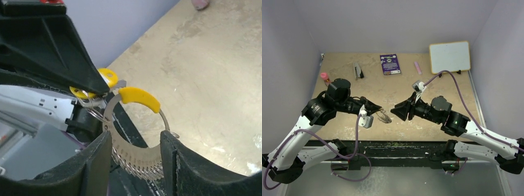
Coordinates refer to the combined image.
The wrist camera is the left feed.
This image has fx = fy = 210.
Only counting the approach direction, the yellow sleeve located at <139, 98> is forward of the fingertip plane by 0.07 metres.
